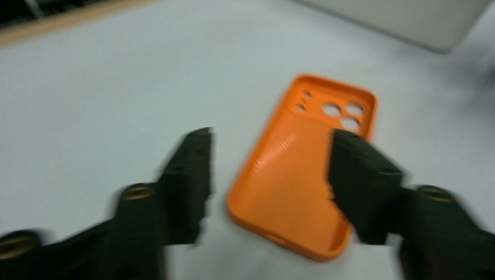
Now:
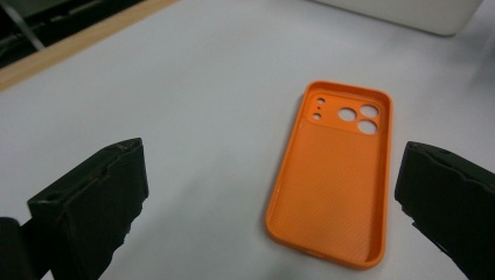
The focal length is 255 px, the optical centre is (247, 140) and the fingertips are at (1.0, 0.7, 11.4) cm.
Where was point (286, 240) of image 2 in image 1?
[247, 221]
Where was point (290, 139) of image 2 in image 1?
[267, 124]
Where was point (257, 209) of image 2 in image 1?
[223, 189]
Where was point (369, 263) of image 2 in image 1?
[331, 252]
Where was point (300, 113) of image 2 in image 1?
[283, 103]
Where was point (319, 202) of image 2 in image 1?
[288, 188]
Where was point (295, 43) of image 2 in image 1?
[291, 41]
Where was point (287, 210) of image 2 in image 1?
[254, 193]
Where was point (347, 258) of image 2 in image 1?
[308, 245]
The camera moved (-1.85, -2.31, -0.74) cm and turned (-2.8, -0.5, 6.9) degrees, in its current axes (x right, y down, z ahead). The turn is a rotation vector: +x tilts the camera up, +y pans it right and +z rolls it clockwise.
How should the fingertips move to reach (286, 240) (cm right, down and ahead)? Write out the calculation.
Match in image 1: (247, 221)
Lens distortion: small
Corrected for the turn = (247, 221) rotated by (2.8, 0.5, -6.9) degrees = (258, 207)
Disparity in y = 207 - 240 = -33 px
Pixels from centre = 207 - 140 = 67 px
Depth = (focal length × move down - pixels from centre × move ahead) / disparity = (255 × (-2.31) - 67 × (-0.74)) / (-33) = (-589.05 - (-49.58)) / (-33) = -539.47 / (-33) = 16.3 cm
Right of the camera = (x - centre x) × depth / focal length = (286 - 247) × 16.3 / 255 = 2.5 cm
Down from the camera = (y - centre y) × depth / focal length = (240 - 140) × 16.3 / 255 = 6.4 cm
From the fingertips = (right, down, depth) - fingertips = (2.5, 6.4, 16.3) - (1.0, 0.7, 11.4) = (1.5, 5.7, 4.9) cm
Between the fingers? no
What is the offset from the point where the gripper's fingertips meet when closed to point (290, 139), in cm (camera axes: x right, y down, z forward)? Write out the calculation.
Match in image 1: (267, 124)
Lens distortion: small
Corrected for the turn = (267, 124) rotated by (2.8, 0.5, -6.9) degrees = (267, 109)
Disparity in y = 109 - 139 = -30 px
Pixels from centre = 109 - 140 = -31 px
Depth = (focal length × move down - pixels from centre × move ahead) / disparity = (255 × (-2.31) - (-31) × (-0.74)) / (-30) = (-589.05 - 22.94) / (-30) = -611.99 / (-30) = 20.4 cm
Right of the camera = (x - centre x) × depth / focal length = (290 - 247) × 20.4 / 255 = 3.4 cm
Down from the camera = (y - centre y) × depth / focal length = (139 - 140) × 20.4 / 255 = -0.1 cm
From the fingertips = (right, down, depth) - fingertips = (3.4, -0.1, 20.4) - (1.0, 0.7, 11.4) = (2.4, -0.8, 9.0) cm
Between the fingers? no
